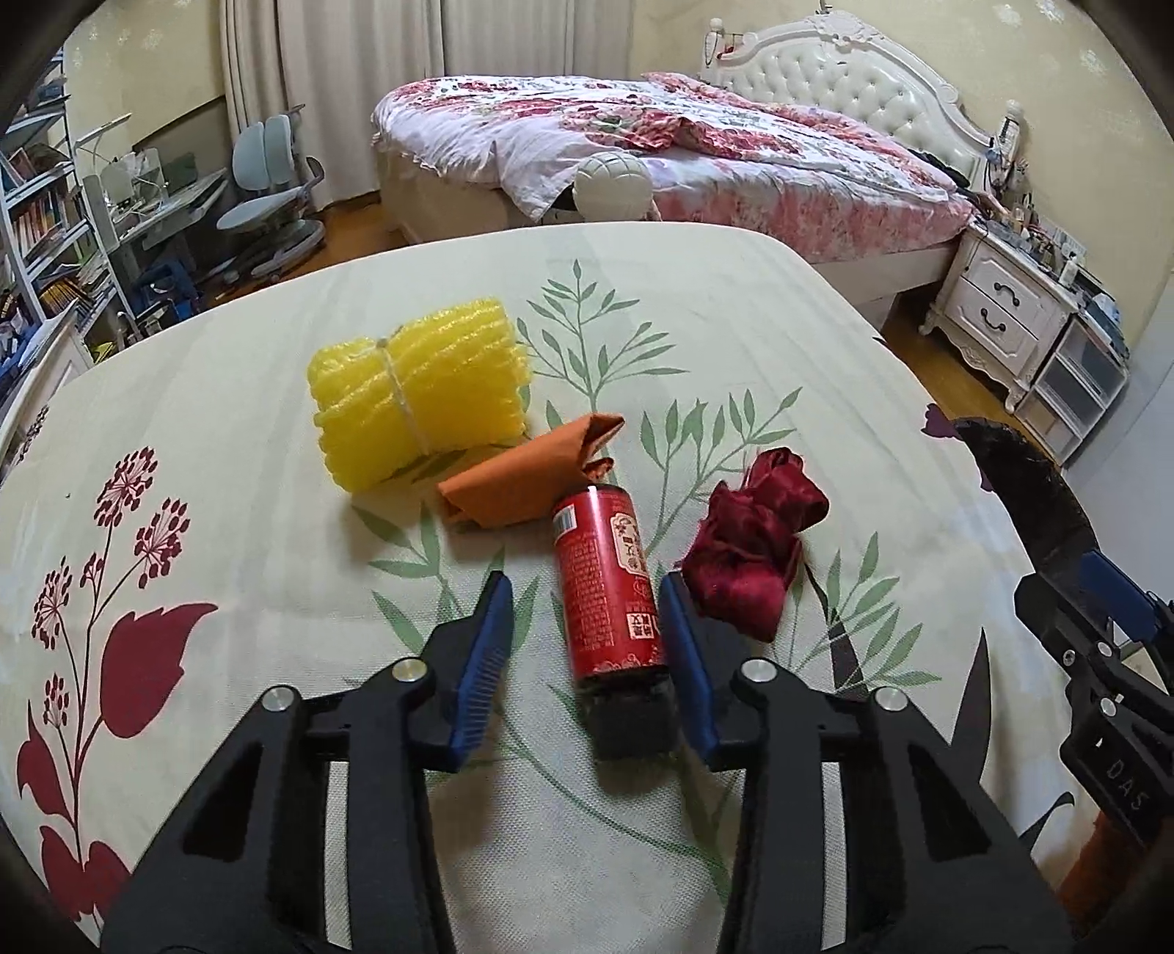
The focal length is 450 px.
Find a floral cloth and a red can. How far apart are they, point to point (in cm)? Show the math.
Floral cloth: pixel (808, 177), depth ~ 61.4 cm
Red can: pixel (609, 607), depth ~ 10.1 cm
Gap in the image plane ~ 69.2 cm
Depth gap = 61.4 - 10.1 = 51.3 cm
Straight-line distance = sqrt(gap in the image plane**2 + depth gap**2) = sqrt(69.2**2 + 51.3**2) = 86.1 cm
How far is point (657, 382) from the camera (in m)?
0.18
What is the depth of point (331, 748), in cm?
6.1
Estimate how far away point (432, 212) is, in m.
1.07
